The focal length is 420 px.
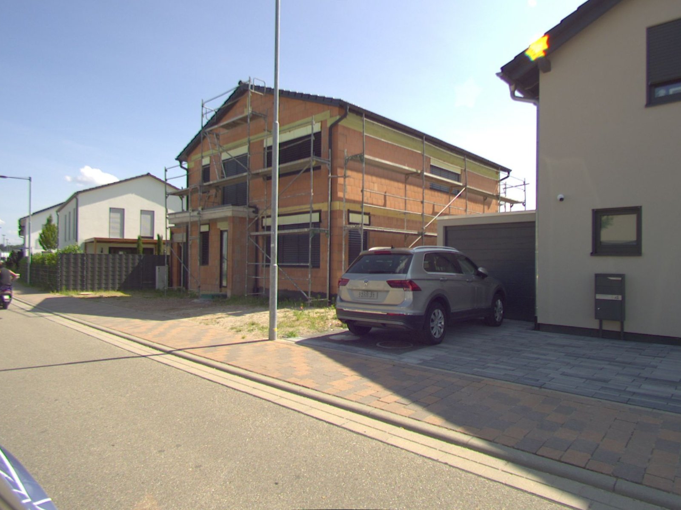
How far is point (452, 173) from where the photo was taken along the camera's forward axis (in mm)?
17832

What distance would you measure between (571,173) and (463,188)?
831 centimetres

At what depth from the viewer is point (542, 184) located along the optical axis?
8.64 m

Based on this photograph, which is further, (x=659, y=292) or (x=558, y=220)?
(x=558, y=220)

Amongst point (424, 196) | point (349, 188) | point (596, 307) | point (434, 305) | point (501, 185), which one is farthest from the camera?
point (501, 185)

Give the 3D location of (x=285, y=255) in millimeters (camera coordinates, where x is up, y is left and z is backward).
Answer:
(-8, 1834, -14309)

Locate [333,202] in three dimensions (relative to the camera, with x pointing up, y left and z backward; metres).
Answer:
(1.54, 0.20, -12.77)

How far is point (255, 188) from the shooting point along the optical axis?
1554 cm

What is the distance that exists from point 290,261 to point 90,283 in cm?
1231

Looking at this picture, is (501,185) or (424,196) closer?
(424,196)

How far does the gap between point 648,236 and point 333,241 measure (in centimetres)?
772

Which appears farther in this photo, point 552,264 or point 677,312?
point 552,264

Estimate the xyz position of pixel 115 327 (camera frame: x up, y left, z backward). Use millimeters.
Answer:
(-1546, 4936, -9388)

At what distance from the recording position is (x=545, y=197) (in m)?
8.57

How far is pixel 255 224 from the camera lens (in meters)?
15.5

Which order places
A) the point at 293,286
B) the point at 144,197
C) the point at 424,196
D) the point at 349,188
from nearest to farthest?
the point at 349,188, the point at 293,286, the point at 424,196, the point at 144,197

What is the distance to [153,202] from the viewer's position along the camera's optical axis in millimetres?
31489

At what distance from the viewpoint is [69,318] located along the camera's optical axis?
11.3 meters

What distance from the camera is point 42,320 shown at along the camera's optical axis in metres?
11.2

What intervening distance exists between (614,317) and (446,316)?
3.05 m

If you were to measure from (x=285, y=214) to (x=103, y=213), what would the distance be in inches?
832

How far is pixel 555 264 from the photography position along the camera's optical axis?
847 cm

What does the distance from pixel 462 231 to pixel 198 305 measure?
28.9ft
